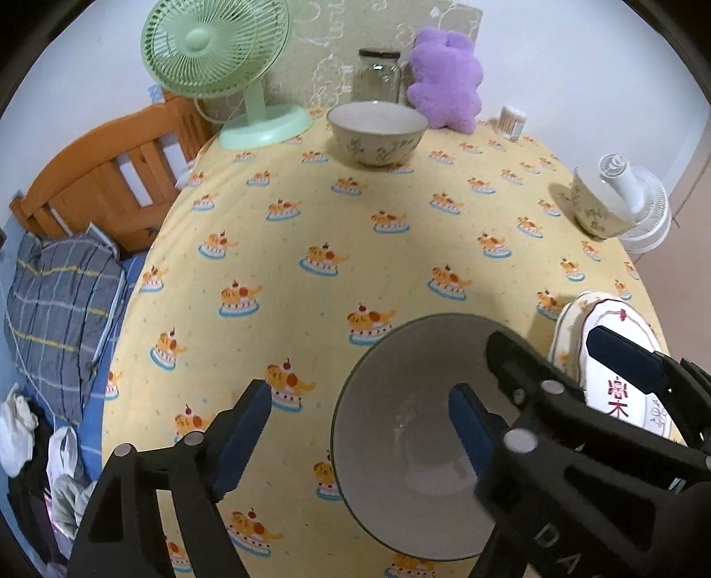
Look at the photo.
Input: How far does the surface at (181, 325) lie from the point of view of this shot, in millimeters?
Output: Maybe 207 mm.
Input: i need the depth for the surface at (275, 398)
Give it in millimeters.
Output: The depth is 184 mm.
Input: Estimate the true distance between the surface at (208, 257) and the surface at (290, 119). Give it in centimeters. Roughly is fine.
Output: ~30 cm
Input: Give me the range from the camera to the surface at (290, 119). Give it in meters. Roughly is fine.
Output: It's about 0.37 m away.
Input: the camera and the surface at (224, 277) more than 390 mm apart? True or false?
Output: False
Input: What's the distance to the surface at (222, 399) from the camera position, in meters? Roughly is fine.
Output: Roughly 0.18 m.
